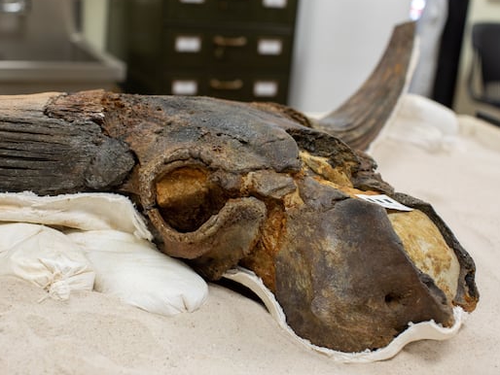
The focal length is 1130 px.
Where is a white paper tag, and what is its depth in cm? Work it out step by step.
Pixel: (384, 202)
Opposite edges: (356, 194), (412, 209)
Apparent size = sqrt((412 - 356)^2 + (209 - 194)^2) = 58 px
True size ≈ 6.8 cm
Distance from the camera = focal length * true size / apparent size = 1130 * 6.8 / 58 = 132.5 cm
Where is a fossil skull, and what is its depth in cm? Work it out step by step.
Pixel: (290, 217)
Opposite edges: (51, 109), (471, 307)
Apparent size = sqrt((471 - 51)^2 + (307 - 109)^2) = 464 px
True size ≈ 53.8 cm
Distance from the camera = focal length * true size / apparent size = 1130 * 53.8 / 464 = 131.0 cm
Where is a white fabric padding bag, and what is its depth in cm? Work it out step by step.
Pixel: (141, 273)
Opposite edges: (67, 234), (200, 304)
Apparent size = sqrt((200 - 67)^2 + (304 - 234)^2) = 150 px
True size ≈ 17.7 cm
Distance from the camera = focal length * true size / apparent size = 1130 * 17.7 / 150 = 133.3 cm
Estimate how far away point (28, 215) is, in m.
1.356
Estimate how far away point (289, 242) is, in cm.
129.2
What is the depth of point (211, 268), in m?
1.352
